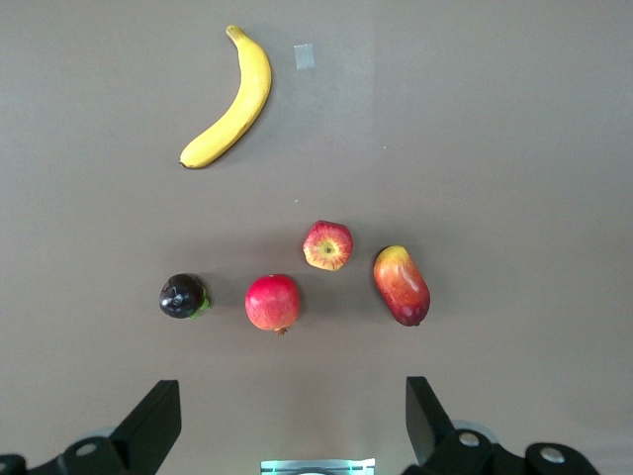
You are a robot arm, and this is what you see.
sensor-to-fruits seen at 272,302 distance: 20 inches
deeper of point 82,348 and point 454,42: Point 82,348
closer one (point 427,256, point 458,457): Point 458,457
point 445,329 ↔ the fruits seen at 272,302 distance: 11 inches
